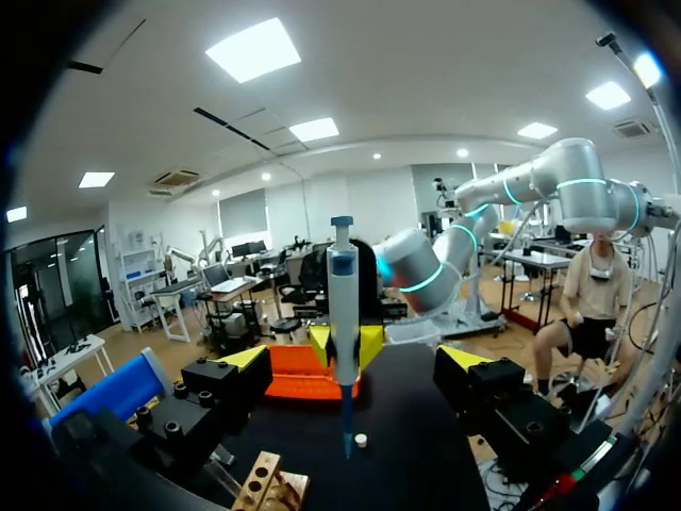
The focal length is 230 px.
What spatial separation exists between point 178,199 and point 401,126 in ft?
15.575

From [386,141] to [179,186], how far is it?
4.138 meters

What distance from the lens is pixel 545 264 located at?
55.52 inches

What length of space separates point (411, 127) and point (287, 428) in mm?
3718

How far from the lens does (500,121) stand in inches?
91.83

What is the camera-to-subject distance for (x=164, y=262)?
213.5cm

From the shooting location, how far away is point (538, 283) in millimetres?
2876

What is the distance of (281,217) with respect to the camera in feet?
17.509

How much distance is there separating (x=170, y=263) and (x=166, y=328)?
1.102 m

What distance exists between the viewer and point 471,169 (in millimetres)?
4783

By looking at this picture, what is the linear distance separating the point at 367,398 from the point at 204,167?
4152 mm

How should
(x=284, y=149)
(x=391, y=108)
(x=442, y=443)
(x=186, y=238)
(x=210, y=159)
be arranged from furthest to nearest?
1. (x=186, y=238)
2. (x=284, y=149)
3. (x=210, y=159)
4. (x=391, y=108)
5. (x=442, y=443)

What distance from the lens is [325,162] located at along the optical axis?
4.172 m

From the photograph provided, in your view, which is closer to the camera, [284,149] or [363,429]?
[363,429]

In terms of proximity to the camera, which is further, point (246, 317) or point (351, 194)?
point (351, 194)

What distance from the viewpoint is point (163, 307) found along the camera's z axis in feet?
10.501

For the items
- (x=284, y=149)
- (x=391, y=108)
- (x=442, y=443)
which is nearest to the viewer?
(x=442, y=443)

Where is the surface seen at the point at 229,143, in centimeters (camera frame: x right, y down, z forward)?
(-171.0, -172.4, 247.9)

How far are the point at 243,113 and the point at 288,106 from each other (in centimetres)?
52.2

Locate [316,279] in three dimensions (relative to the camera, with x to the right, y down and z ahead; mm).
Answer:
(-416, 157, 2671)

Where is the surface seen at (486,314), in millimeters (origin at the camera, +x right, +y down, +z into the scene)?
(1417, 506, 2030)

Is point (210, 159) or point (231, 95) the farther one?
point (210, 159)

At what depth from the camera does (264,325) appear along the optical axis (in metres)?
2.861
